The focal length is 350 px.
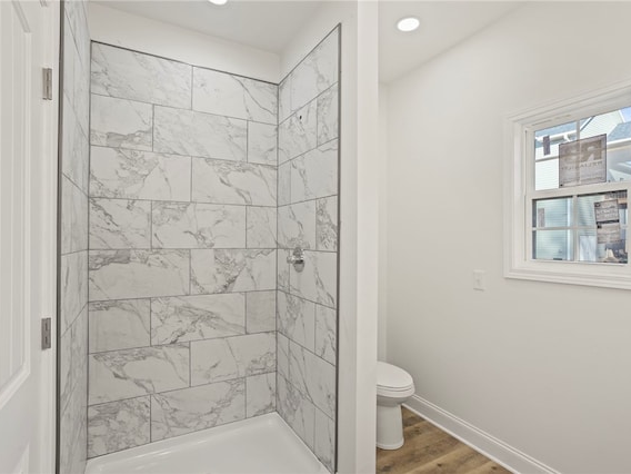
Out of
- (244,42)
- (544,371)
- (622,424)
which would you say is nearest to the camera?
(622,424)

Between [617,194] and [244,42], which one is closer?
[617,194]

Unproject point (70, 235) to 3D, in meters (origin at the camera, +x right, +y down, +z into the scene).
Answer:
(-0.97, -0.01, 1.43)

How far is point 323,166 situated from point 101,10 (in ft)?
5.25

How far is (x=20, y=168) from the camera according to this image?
0.91 meters

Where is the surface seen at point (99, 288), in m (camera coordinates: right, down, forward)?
(-1.27, 0.30, 2.11)

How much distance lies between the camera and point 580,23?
1.83 metres

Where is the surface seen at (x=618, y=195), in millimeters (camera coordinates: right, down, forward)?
(1539, -211, 1770)

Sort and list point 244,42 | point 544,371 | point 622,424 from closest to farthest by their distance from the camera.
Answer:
point 622,424 → point 544,371 → point 244,42

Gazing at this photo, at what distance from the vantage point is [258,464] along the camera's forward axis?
211cm

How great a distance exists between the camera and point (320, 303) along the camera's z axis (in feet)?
6.66

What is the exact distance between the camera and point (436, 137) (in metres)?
2.67

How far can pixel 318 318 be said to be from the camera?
6.72ft

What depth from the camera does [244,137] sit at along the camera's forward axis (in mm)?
2491

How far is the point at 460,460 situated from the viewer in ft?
7.20

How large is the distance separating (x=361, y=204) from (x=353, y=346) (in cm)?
70

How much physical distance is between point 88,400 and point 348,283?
1.67 m

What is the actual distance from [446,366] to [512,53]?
83.4 inches

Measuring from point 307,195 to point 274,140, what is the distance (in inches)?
26.0

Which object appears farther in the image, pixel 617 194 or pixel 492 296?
pixel 492 296

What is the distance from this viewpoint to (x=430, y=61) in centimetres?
272

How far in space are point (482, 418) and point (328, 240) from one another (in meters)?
1.58

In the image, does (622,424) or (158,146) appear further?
(158,146)
